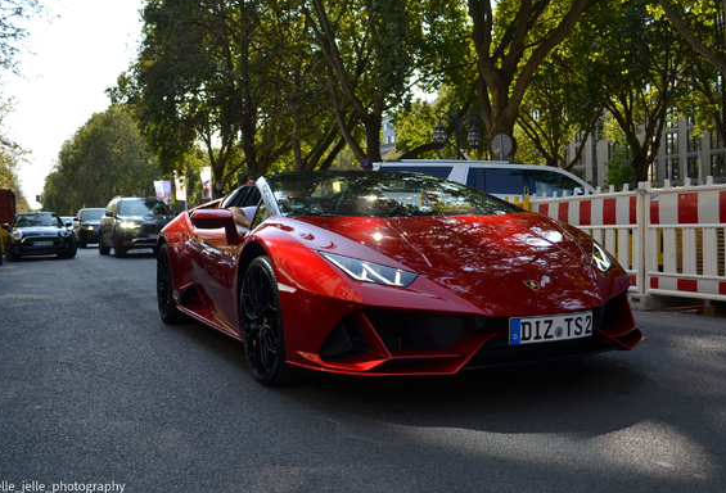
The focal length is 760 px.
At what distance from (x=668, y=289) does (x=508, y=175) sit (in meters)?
5.63

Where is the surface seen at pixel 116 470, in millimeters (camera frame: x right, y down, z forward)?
(-942, 856, 2924)

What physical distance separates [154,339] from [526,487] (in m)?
4.01

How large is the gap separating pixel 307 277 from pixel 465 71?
85.2ft

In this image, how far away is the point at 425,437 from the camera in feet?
10.6

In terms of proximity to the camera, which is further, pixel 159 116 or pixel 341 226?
pixel 159 116

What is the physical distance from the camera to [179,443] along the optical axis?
3247mm

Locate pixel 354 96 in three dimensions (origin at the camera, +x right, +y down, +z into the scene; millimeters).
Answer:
(-271, -4499, 22901)

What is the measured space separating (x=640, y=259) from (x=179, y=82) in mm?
23533

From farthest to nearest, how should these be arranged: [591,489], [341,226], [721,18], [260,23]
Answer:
[260,23], [721,18], [341,226], [591,489]

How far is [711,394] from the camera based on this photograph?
381cm

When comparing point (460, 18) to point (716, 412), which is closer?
point (716, 412)

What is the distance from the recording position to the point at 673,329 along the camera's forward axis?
593 cm

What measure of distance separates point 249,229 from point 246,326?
0.63 m

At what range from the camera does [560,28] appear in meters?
16.7

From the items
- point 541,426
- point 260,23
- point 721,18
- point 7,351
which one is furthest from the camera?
point 260,23

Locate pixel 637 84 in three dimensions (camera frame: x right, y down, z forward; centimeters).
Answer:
(1005, -594, 2790)

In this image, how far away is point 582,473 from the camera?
108 inches

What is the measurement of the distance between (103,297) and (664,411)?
24.0 ft

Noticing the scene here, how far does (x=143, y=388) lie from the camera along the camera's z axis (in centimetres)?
431

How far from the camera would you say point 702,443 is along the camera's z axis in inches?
120

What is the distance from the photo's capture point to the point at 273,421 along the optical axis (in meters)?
3.53

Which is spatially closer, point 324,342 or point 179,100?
point 324,342
